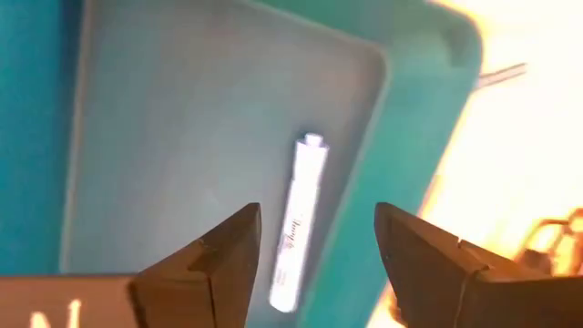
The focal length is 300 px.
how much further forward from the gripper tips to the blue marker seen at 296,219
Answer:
Still 0.080 meters.
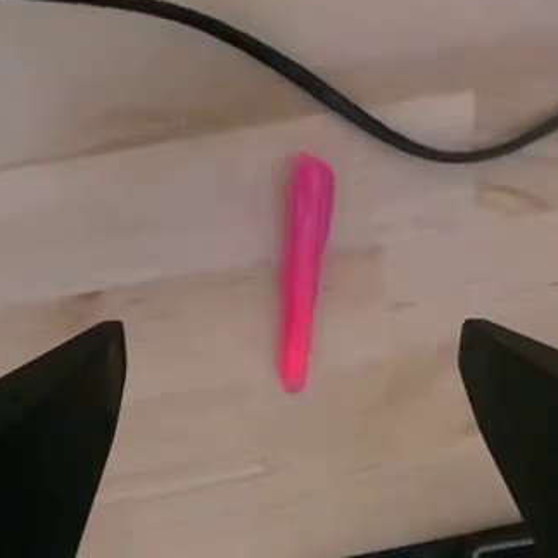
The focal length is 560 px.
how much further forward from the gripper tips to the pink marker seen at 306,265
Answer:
Still 0.079 meters.
